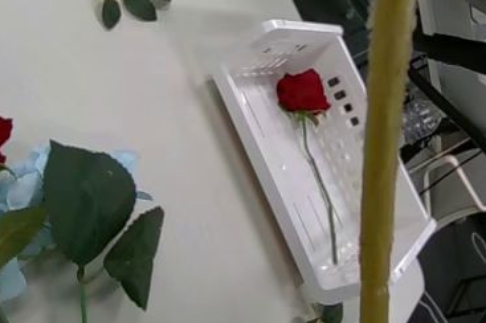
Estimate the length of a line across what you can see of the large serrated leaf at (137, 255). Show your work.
Real span ~ 3.7 cm
Endpoints: (110, 250), (152, 258)
Span in pixels = sqrt((152 - 110)**2 + (258 - 250)**2) = 43 px
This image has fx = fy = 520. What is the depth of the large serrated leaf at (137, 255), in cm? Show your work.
Depth = focal length * real span / span in pixels = 520 * 3.7 / 43 = 44.7 cm
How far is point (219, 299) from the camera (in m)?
0.562
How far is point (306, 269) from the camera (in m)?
0.653
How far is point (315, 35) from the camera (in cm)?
79.8
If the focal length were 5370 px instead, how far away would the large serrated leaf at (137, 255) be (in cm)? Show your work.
Depth = focal length * real span / span in pixels = 5370 * 3.7 / 43 = 462.1 cm
